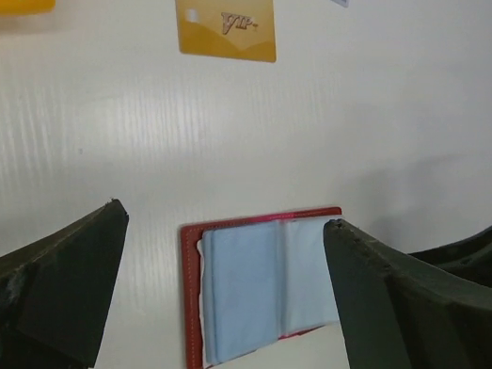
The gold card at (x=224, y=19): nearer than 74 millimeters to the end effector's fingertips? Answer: No
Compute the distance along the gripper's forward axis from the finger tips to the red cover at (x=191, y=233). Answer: 54 millimeters
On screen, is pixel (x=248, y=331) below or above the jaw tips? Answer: Below
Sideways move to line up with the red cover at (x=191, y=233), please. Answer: 26 millimeters left
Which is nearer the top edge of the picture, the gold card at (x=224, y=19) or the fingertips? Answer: The gold card at (x=224, y=19)
